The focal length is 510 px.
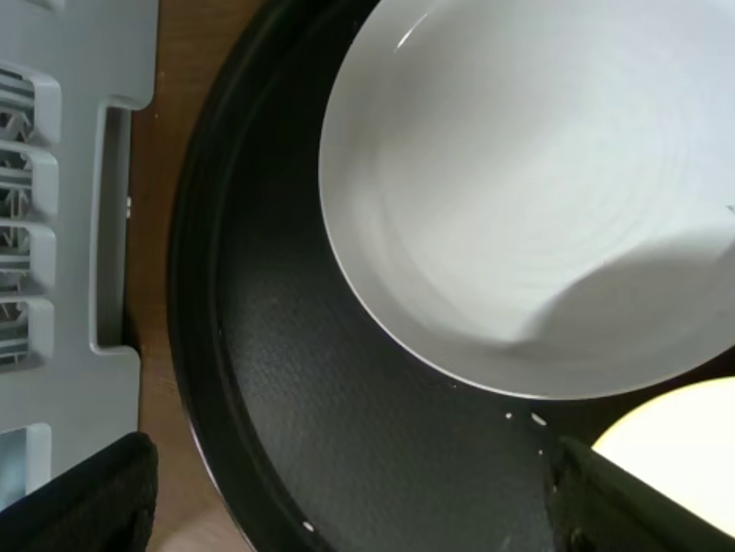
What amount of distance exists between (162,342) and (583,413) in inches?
9.63

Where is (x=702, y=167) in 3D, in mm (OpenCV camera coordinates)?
(120, -39, 186)

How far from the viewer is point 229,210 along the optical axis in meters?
0.287

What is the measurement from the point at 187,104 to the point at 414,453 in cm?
23.6

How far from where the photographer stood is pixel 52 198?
271 millimetres

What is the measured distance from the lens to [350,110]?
0.236 m

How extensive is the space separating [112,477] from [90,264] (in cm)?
25.2

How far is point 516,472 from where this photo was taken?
22.1 centimetres

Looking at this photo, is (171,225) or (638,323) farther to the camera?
(171,225)

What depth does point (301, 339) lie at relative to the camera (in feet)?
0.878

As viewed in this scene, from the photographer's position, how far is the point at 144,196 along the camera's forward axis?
320mm

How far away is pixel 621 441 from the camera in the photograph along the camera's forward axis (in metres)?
0.166

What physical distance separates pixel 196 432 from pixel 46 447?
89 millimetres

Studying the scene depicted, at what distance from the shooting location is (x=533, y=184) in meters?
0.212

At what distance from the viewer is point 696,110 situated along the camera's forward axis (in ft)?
0.609

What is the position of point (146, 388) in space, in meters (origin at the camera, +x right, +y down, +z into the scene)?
(-0.145, 0.074, 0.328)

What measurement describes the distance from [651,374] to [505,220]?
0.080 meters

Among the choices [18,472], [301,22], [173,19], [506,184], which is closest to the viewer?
[506,184]

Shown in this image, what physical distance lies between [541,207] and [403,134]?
0.071m

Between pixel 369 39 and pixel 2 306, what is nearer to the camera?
pixel 369 39

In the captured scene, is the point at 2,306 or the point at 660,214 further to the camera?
the point at 2,306

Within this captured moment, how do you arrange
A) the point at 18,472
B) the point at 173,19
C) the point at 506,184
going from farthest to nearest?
1. the point at 173,19
2. the point at 18,472
3. the point at 506,184

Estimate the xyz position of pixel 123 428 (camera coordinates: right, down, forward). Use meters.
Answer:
(-0.160, 0.100, 0.325)
